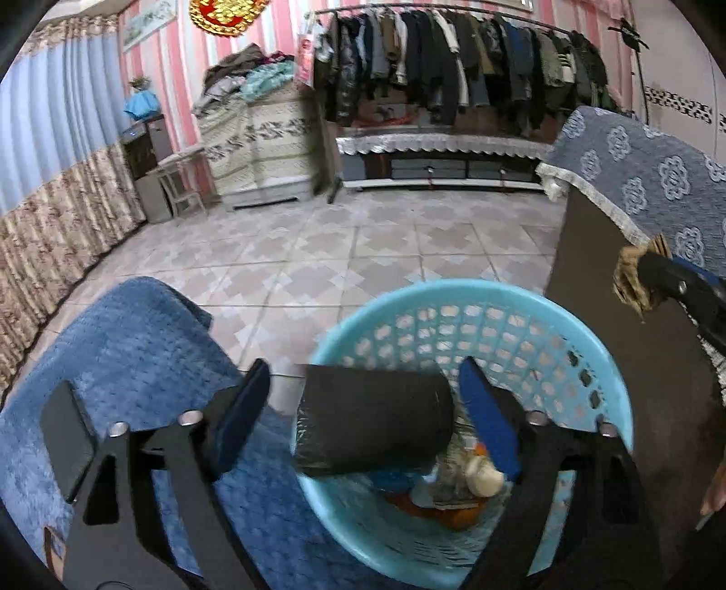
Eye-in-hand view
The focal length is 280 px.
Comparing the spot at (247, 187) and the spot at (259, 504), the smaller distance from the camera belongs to the spot at (259, 504).
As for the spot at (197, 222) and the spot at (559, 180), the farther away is the spot at (197, 222).
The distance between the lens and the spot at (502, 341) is 0.27 metres.
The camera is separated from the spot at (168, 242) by 1.74 metres.
